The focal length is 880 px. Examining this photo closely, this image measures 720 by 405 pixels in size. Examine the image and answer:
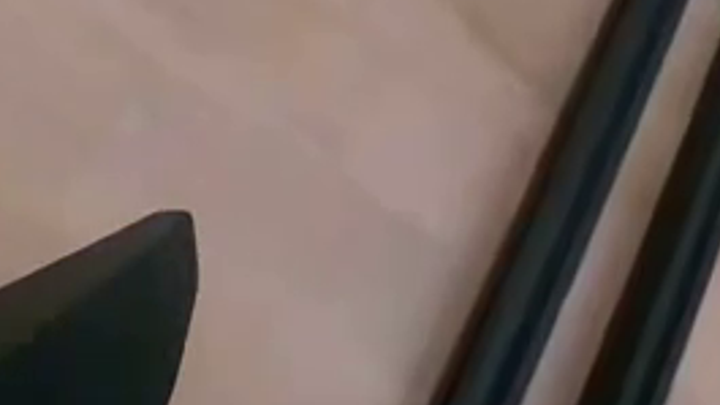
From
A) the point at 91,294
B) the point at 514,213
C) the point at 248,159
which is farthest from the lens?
the point at 514,213

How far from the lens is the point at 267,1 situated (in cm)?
28.1

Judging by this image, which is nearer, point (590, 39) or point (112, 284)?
point (112, 284)

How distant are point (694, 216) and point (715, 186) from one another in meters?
0.02

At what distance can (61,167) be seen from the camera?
0.838ft

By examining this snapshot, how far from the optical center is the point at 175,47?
26.9 cm

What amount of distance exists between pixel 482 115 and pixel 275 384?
0.379 feet

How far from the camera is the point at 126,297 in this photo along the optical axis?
0.09 meters

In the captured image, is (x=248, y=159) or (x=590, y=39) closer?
(x=248, y=159)

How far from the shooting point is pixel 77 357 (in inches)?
3.11

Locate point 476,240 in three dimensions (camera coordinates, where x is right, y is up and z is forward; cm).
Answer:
(4.1, -1.3, 30.8)

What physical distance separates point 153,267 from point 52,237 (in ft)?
0.57

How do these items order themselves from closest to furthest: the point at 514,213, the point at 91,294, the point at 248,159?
the point at 91,294 < the point at 248,159 < the point at 514,213

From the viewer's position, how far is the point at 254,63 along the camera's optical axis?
0.914 feet

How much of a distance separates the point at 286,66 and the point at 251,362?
0.09m

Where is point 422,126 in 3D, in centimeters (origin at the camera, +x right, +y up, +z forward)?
(2.2, 2.7, 30.2)

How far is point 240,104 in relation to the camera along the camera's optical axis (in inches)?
10.89

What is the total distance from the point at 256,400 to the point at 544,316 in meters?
0.10

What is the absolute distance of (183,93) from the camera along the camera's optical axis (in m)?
0.27

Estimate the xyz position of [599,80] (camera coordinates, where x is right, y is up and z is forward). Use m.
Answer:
(0.091, 0.046, 0.323)

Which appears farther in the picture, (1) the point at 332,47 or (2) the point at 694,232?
(2) the point at 694,232

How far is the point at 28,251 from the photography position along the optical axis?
0.25 m

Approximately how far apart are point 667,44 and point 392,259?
139 mm
